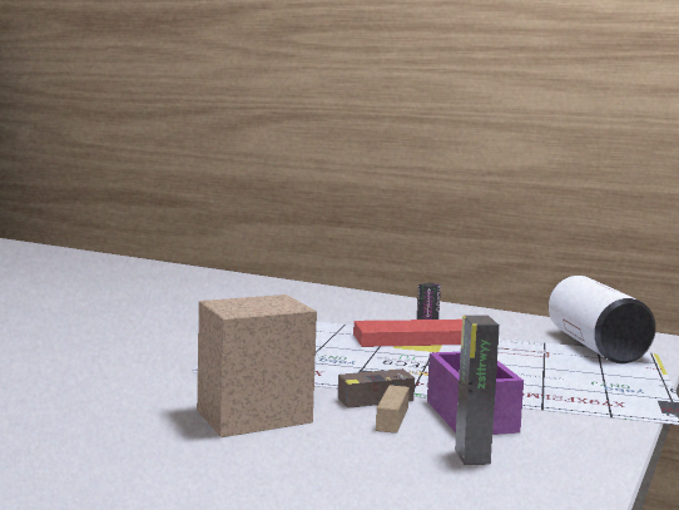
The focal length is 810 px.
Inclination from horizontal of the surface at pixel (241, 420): 90 degrees
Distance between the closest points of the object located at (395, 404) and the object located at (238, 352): 1.9 inches
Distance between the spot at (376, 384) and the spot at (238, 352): 5.0 inches
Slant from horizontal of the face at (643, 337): 90 degrees
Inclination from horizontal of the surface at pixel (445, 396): 90 degrees
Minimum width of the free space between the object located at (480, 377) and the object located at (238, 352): 4.4 inches
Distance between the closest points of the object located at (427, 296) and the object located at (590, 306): 4.7 inches
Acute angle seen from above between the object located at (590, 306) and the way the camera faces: 9 degrees
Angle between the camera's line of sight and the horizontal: 10 degrees
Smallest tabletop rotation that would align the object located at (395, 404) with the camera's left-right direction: 76 degrees
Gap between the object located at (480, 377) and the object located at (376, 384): 3.9 inches
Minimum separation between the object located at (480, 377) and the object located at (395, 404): 1.9 inches
